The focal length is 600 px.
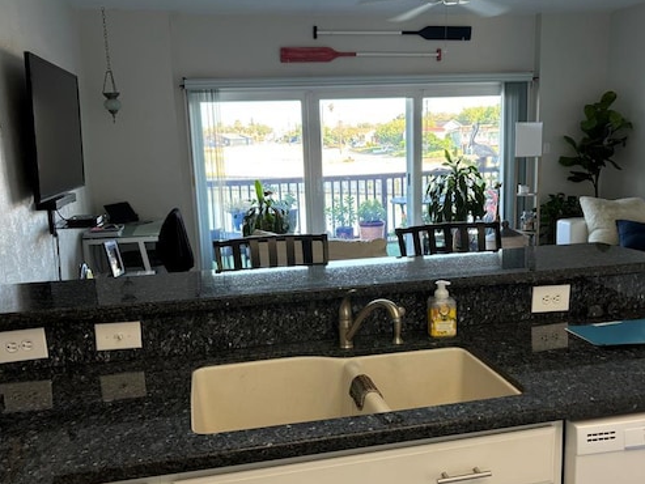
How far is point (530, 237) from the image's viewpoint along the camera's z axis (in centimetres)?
589

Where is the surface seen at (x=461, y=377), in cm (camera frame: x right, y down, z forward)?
(38, 37, 163)

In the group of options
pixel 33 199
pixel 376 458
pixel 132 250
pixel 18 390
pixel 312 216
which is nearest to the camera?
pixel 376 458

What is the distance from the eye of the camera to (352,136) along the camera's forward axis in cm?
617

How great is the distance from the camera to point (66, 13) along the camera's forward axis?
491cm

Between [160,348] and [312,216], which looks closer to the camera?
[160,348]

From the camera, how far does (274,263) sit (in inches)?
99.3

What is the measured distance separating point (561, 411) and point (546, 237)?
542 cm

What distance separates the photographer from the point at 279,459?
114 centimetres

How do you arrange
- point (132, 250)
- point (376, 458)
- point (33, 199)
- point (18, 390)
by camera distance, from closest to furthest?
point (376, 458) → point (18, 390) → point (33, 199) → point (132, 250)

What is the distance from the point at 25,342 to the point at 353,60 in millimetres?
4948

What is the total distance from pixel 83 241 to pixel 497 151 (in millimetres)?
4225

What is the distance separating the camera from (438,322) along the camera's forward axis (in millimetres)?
1686

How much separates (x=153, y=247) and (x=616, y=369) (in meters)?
4.33

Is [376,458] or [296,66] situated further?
[296,66]

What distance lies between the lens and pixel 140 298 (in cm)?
164

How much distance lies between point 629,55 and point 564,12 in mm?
776

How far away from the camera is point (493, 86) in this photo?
6309 mm

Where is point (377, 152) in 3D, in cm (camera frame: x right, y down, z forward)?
(57, -92, 624)

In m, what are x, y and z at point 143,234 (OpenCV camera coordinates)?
(-1.42, -0.06, 4.82)

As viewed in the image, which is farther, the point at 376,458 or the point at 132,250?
the point at 132,250

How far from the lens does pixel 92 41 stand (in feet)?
17.7

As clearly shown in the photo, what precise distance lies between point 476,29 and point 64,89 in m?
4.03
